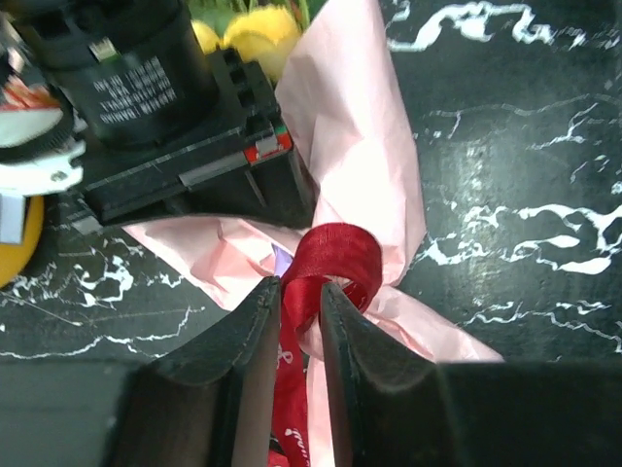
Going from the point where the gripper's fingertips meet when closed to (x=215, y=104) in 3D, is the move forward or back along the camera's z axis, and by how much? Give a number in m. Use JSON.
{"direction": "forward", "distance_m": 0.024}

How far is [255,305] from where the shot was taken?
0.114 metres

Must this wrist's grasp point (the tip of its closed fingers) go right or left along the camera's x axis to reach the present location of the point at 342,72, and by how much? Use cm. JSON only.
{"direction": "right", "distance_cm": 2.0}

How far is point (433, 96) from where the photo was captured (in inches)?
10.23

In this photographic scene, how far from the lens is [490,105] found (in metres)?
0.255

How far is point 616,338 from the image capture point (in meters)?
0.238

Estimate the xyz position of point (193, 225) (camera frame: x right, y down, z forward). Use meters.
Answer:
(-0.066, -0.005, 0.237)

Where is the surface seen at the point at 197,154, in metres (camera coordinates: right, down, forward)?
(-0.045, -0.031, 0.166)

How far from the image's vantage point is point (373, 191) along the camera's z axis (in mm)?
213

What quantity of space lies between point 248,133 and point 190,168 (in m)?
0.027

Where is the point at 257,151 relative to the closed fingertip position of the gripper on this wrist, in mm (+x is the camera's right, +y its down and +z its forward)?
(-18, -53, 24)

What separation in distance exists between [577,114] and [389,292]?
6.17 inches

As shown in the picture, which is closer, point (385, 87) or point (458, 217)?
point (385, 87)

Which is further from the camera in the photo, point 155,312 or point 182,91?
point 155,312

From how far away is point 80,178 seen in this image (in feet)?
0.539

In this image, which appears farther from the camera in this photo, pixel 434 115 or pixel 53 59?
pixel 434 115

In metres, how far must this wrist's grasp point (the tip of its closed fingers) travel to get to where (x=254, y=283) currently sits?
0.093

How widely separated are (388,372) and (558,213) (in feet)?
0.724

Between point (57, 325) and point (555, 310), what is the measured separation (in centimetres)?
32.5

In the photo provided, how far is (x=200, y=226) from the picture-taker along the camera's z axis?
9.43 inches

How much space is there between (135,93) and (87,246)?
7.09 inches

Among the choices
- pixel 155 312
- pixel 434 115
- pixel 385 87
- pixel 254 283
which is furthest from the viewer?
pixel 155 312

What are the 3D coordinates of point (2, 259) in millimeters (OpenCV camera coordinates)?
(-199, 17, 265)

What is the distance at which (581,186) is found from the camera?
0.803ft

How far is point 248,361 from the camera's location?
0.076 m

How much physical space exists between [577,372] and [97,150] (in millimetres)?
178

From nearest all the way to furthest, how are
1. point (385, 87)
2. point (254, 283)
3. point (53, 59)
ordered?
point (53, 59), point (385, 87), point (254, 283)
